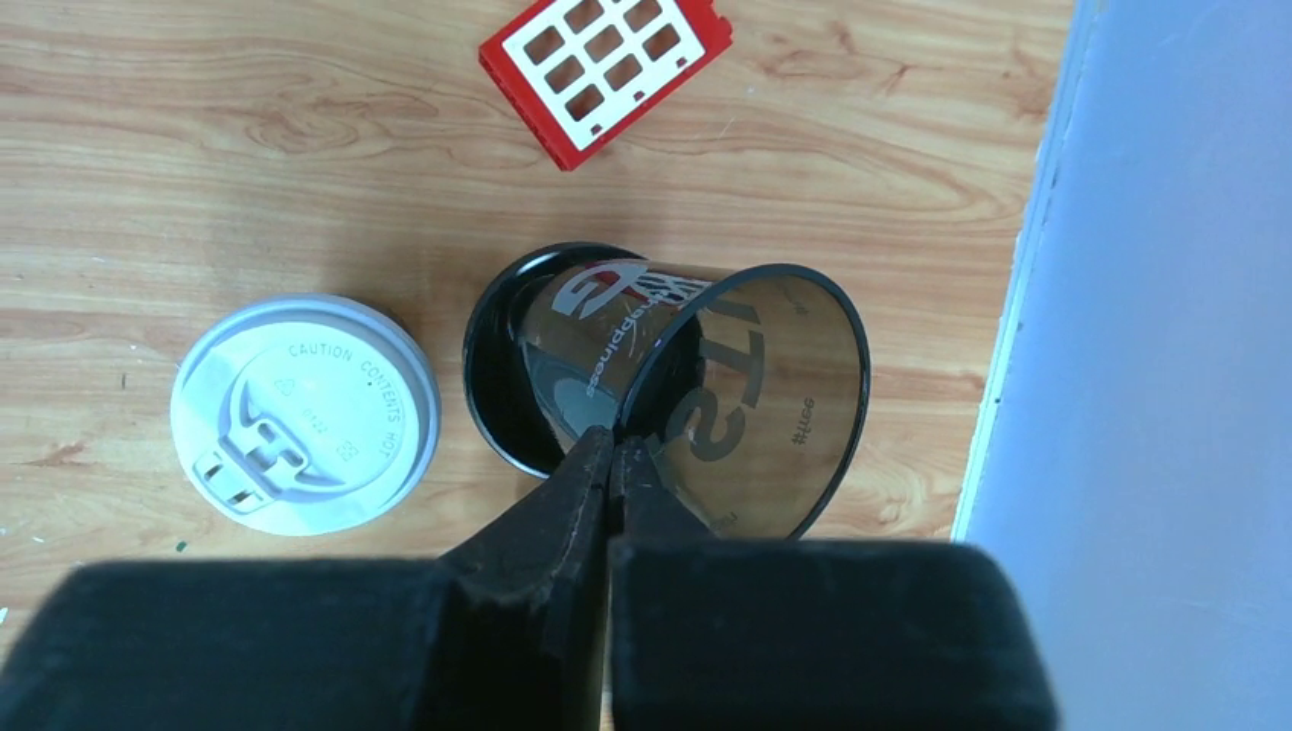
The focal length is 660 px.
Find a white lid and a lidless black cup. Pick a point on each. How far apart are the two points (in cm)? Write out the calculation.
White lid: at (302, 396), depth ≈ 22.5 cm
Lidless black cup: at (701, 358), depth ≈ 20.8 cm
Gap across the image ≈ 13.7 cm
Depth gap = 22.5 - 20.8 = 1.7 cm
Total distance = √(gap across the image² + depth gap²) = √(13.7² + 1.7²) = 13.8 cm
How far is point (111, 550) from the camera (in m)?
0.319
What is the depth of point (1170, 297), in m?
0.365
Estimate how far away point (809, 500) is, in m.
0.182
